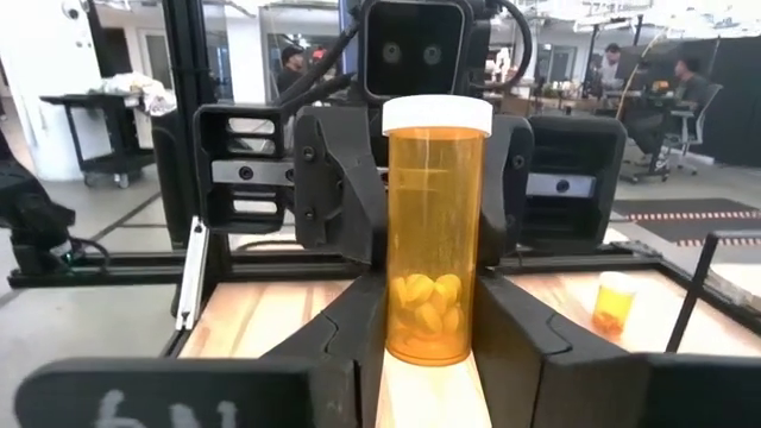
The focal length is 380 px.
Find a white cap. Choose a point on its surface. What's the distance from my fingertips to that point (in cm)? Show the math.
Where the fingertips would meet: at (422, 280), depth ≈ 10.9 cm
White cap: at (419, 111), depth ≈ 8.8 cm
Forward = object depth - fingertip depth = 8.8 - 10.9 = -2.1 cm
Right of the fingertips ≈ -0.3 cm
Down from the fingertips ≈ -4.2 cm
Distance = √(forward² + right² + down²) = √((-2.1)² + (-0.3)² + (-4.2)²) = 4.7 cm
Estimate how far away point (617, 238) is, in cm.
75.5
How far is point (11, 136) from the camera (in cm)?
347.2
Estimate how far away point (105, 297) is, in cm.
192.1
